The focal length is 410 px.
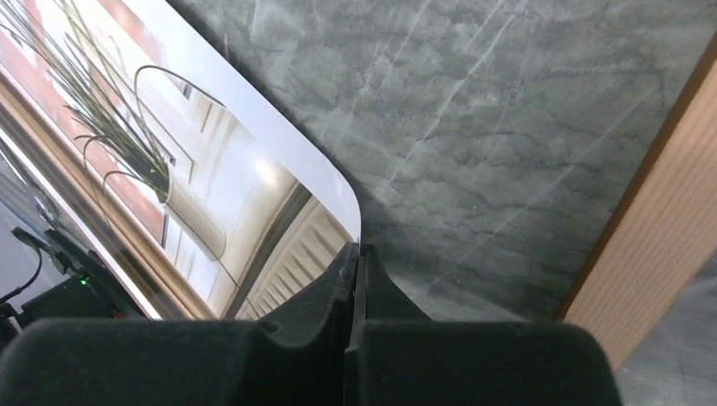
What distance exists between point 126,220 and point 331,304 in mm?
261

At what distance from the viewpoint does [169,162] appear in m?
0.211

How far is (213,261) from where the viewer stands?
0.773ft

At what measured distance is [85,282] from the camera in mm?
429

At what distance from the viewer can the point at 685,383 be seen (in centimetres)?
10.6

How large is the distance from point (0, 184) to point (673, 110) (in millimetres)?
688

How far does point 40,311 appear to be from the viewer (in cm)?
40.2

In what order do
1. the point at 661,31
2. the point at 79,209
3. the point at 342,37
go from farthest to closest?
1. the point at 79,209
2. the point at 342,37
3. the point at 661,31

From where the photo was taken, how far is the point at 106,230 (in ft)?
1.122

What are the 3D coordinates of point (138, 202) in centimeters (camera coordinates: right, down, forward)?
(-13.7, -0.1, 26.2)

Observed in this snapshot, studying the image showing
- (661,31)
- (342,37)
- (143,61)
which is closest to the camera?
(661,31)

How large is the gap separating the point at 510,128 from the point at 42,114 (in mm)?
332

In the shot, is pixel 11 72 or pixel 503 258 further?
pixel 11 72

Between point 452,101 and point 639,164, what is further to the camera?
point 452,101

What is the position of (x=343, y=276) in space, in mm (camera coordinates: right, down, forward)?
(-4, 19, 107)

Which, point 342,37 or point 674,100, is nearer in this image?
point 674,100

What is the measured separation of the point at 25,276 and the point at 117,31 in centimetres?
65.8

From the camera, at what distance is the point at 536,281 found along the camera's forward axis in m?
0.120

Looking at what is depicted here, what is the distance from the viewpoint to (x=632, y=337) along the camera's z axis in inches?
3.98

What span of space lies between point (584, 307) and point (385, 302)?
0.056 metres

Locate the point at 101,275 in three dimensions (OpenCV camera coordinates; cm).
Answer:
(-25.7, 7.3, 42.1)

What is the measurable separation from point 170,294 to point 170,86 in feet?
0.628

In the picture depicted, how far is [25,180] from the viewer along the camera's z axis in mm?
425
